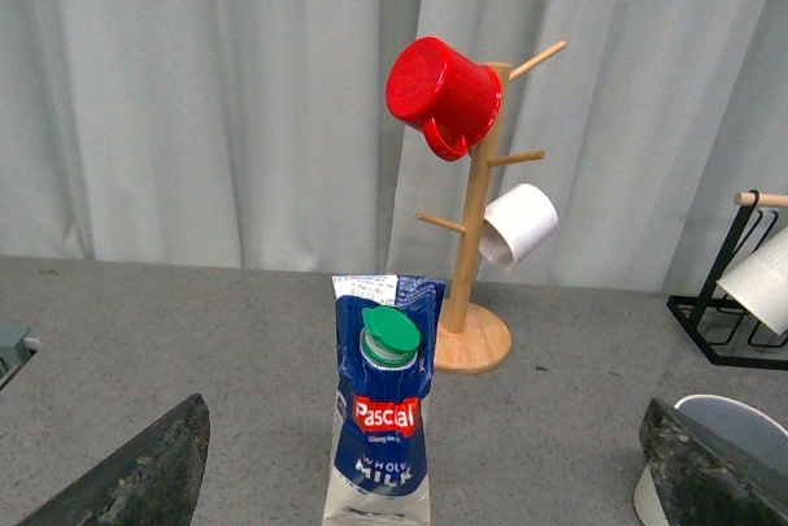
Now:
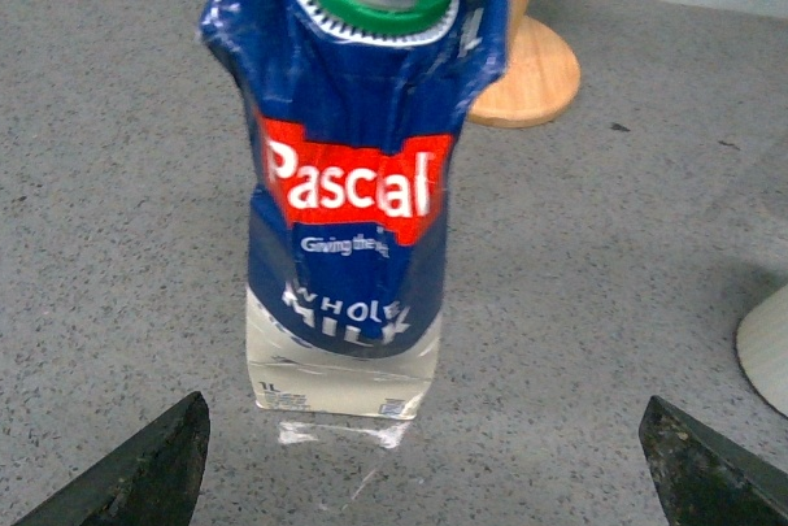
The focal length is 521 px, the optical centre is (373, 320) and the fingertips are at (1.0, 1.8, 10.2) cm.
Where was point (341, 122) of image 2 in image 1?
[380, 394]
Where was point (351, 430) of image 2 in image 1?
out of view
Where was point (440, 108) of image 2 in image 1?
[414, 388]
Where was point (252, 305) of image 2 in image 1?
[335, 477]
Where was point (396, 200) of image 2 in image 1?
[402, 420]
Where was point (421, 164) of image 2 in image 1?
[409, 407]
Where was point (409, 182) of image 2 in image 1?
[406, 413]
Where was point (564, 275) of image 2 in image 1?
[513, 467]
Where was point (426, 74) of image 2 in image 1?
[408, 377]
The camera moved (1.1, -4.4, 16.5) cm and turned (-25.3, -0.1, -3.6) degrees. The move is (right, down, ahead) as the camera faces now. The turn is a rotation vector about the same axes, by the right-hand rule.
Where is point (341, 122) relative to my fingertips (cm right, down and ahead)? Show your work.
Same point in image 1: (380, 394)
Lens distortion: too large to triangulate
Depth ≈ 9.3 cm
Right of the camera = (x - centre x) × depth / focal length = (341 - 373) × 9.3 / 521 = -0.6 cm
Down from the camera = (y - centre y) × depth / focal length = (122 - 320) × 9.3 / 521 = -3.5 cm
Offset = (right, down, depth) - fingertips = (-0.6, -3.5, 9.3) - (1.0, 1.8, 10.2) = (-1.6, -5.3, -0.9) cm
Would closing now pinch that exact spot? no
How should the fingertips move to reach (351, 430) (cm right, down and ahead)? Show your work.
Same point in image 1: out of view, so can't triangulate
Depth ≈ 23.6 cm
Right of the camera = (x - centre x) × depth / focal length = (351 - 373) × 23.6 / 521 = -1.0 cm
Down from the camera = (y - centre y) × depth / focal length = (430 - 320) × 23.6 / 521 = 5.0 cm
Offset = (right, down, depth) - fingertips = (-1.0, 5.0, 23.6) - (1.0, 1.8, 10.2) = (-2.0, 3.2, 13.4) cm
Would closing now pinch that exact spot? no
